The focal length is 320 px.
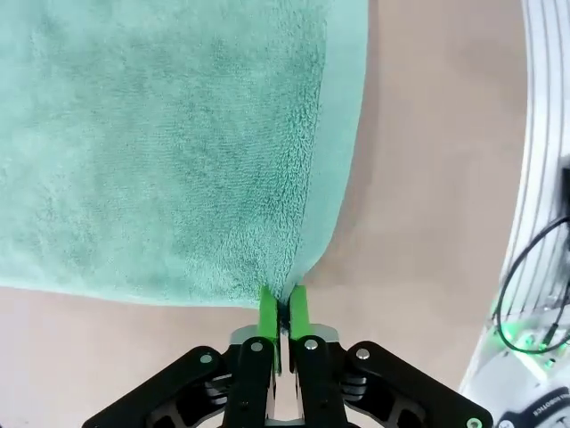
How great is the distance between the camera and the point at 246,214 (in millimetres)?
157

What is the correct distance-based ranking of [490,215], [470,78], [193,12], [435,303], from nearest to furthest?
[193,12] < [470,78] < [490,215] < [435,303]

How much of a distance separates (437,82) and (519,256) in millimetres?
323

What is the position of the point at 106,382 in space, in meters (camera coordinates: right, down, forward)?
(-0.146, 0.133, 0.217)

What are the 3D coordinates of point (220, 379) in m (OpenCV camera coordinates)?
(-0.020, 0.051, 0.095)

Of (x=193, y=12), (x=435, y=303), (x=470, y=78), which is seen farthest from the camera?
(x=435, y=303)

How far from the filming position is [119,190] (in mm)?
151

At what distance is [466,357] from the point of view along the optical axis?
21.3cm

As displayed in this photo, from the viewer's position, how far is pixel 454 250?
0.178 m

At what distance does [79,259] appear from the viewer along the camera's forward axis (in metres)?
0.161

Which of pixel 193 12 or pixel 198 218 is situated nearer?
pixel 193 12

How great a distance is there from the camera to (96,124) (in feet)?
0.451

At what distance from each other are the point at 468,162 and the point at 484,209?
33 millimetres

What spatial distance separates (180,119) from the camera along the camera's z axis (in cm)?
14.1

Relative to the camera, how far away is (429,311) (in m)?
0.194

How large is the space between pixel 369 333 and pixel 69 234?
0.634 ft

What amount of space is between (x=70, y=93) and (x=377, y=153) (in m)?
0.160

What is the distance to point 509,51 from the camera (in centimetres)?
13.4

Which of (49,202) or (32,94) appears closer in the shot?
(32,94)

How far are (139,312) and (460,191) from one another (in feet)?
0.689

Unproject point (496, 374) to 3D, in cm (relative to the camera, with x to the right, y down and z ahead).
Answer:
(31.7, 22.8, 36.7)

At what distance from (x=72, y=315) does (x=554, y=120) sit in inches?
20.67

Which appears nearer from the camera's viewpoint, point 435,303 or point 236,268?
point 236,268
